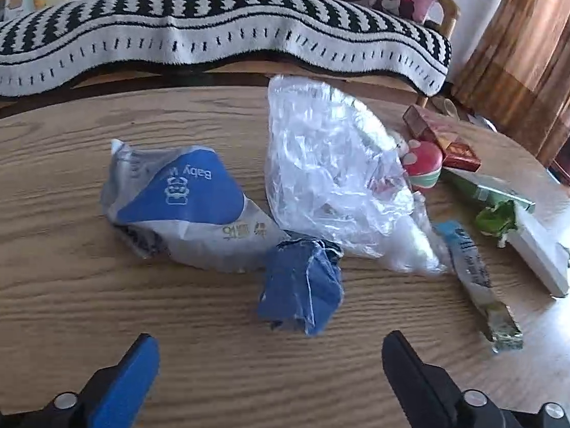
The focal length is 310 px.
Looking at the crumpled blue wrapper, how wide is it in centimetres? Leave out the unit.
3.4

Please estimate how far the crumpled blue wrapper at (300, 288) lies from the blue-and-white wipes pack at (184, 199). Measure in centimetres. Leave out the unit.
6.5

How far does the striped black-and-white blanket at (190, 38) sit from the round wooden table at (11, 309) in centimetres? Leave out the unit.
72.4

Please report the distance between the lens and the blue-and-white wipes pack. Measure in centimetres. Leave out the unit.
13.8

